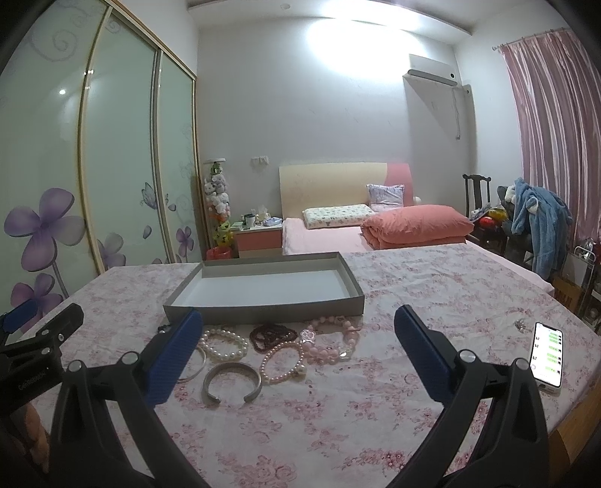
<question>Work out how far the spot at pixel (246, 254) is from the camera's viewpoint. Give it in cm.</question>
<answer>225.5</answer>
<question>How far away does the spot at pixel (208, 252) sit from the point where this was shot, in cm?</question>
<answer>219.8</answer>
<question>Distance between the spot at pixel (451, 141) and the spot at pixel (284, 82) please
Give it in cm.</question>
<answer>224.2</answer>
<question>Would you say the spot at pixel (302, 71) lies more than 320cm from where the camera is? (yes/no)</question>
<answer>no</answer>
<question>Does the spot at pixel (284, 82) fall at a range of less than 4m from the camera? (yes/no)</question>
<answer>yes</answer>
